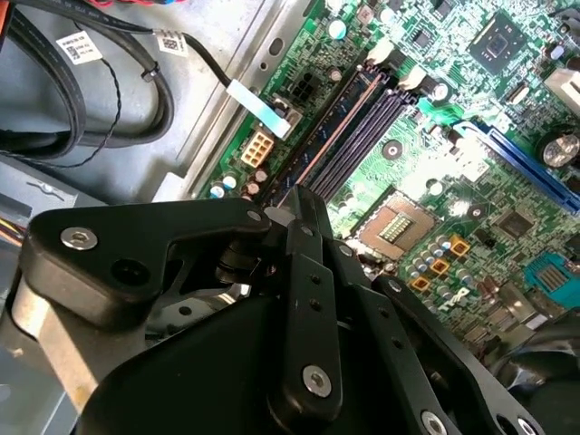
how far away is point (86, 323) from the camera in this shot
Around 65 millimeters.
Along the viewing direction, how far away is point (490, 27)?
Around 178 millimeters.
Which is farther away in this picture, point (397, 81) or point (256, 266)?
Point (397, 81).
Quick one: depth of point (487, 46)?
Around 182 millimeters.
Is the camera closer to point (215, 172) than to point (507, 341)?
Yes.
